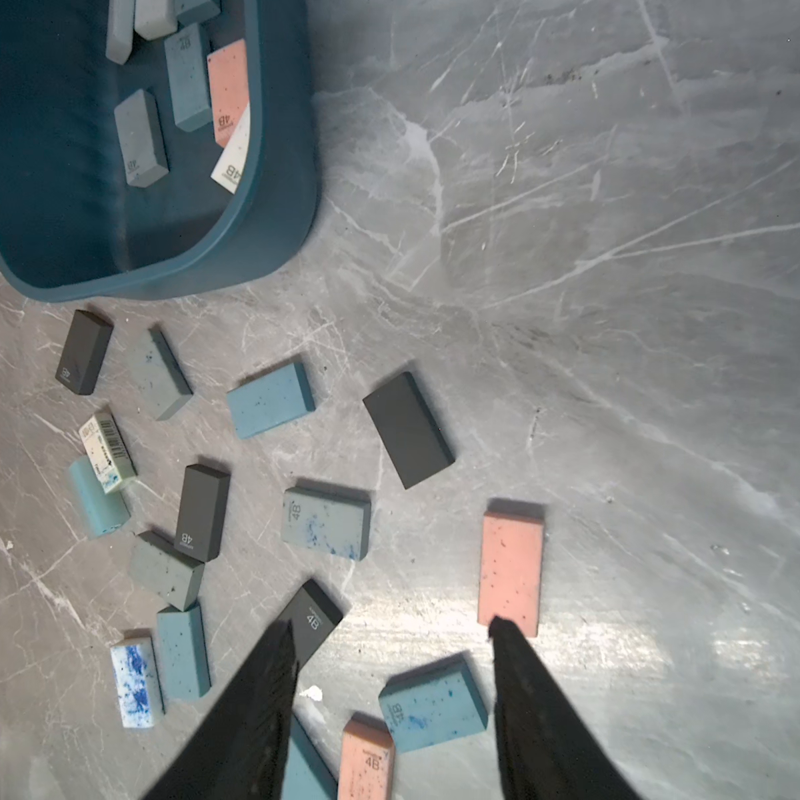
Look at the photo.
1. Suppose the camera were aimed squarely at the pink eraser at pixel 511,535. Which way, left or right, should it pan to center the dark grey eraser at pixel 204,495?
left
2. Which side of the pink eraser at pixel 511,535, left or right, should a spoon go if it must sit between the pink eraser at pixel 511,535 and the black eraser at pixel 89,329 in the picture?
left
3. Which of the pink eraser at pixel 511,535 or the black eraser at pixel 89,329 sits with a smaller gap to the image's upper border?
the black eraser
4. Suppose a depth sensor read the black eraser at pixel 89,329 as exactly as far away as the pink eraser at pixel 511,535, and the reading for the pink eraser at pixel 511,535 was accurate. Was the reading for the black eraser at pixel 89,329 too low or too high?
too low
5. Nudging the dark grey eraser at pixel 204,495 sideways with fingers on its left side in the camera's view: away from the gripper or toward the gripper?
toward the gripper
